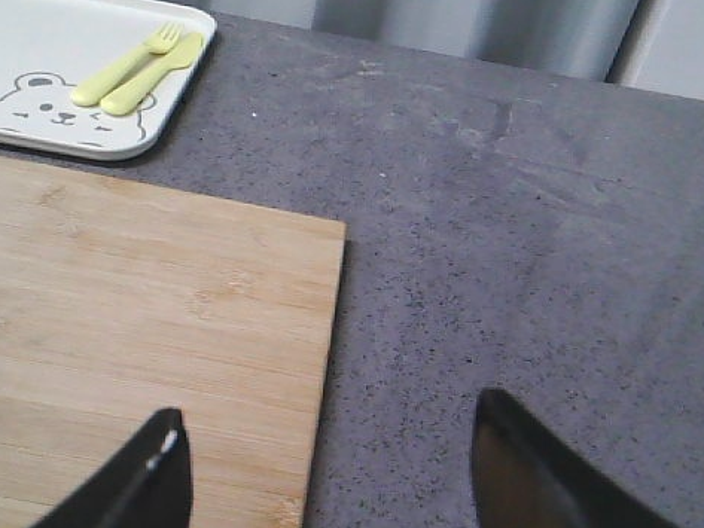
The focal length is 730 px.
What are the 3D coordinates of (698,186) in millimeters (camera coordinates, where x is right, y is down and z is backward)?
(280, -63, -610)

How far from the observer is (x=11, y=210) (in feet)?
1.34

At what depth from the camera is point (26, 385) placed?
0.32m

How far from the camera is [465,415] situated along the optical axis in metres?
0.37

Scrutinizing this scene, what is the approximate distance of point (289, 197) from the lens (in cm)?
49.7

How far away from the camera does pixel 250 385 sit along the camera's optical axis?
34.3 cm

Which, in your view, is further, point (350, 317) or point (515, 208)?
point (515, 208)

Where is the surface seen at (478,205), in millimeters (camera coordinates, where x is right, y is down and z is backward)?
(90, -42, -529)

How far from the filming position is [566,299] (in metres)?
0.46

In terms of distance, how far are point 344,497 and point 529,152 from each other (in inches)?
14.74

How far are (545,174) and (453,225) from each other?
4.78 inches

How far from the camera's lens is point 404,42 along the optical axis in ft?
2.48

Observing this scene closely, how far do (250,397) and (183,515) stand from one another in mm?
237

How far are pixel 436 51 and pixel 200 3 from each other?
250 mm

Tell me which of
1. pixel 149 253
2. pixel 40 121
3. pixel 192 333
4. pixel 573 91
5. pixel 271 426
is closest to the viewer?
pixel 271 426

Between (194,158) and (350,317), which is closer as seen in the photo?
(350,317)

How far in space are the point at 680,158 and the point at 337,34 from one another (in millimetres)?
342

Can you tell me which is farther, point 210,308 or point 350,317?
point 350,317

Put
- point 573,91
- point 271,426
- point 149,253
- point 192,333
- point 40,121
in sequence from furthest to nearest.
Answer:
point 573,91, point 40,121, point 149,253, point 192,333, point 271,426

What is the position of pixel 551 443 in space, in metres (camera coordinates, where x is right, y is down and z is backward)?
(0.025, 0.023, -0.096)

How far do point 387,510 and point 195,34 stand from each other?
18.95 inches

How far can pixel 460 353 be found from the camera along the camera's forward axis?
0.41m

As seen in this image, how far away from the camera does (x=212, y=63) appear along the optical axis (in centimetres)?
63.5
